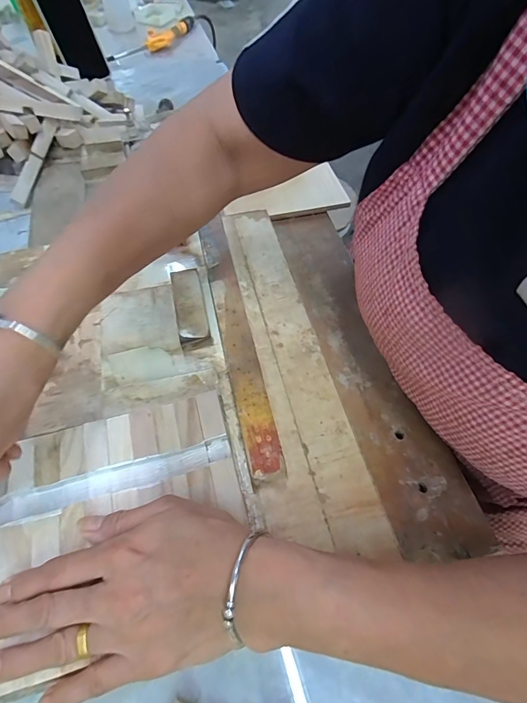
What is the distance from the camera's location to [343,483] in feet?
1.01

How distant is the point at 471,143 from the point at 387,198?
0.07 metres

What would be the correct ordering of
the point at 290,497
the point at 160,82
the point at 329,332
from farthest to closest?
the point at 160,82 → the point at 329,332 → the point at 290,497

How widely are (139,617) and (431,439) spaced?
0.27m

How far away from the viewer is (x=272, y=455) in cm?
30.1

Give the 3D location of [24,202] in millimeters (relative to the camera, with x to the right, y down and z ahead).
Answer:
(-343, -213, 545)

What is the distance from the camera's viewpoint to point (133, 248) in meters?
0.24

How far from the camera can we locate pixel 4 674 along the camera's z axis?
21.0 centimetres

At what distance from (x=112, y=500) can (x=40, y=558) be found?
0.05 m

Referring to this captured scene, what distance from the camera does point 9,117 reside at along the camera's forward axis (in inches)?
21.65

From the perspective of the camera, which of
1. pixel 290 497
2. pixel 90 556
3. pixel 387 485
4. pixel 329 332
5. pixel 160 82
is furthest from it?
pixel 160 82

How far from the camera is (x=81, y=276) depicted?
21.5cm

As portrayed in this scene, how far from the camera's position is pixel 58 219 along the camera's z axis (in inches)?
20.08

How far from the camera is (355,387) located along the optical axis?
382 millimetres

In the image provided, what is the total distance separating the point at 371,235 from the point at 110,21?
1007mm

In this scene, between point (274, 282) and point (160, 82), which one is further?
point (160, 82)

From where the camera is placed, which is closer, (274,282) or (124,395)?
(124,395)

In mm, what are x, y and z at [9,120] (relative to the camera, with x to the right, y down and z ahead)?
(-369, -335, 551)

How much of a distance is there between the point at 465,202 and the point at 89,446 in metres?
0.29

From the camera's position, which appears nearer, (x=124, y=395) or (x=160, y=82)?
(x=124, y=395)

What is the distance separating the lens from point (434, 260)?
210 mm

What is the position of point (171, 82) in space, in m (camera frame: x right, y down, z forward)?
(-0.181, -0.533, 0.752)

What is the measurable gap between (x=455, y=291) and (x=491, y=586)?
157 mm
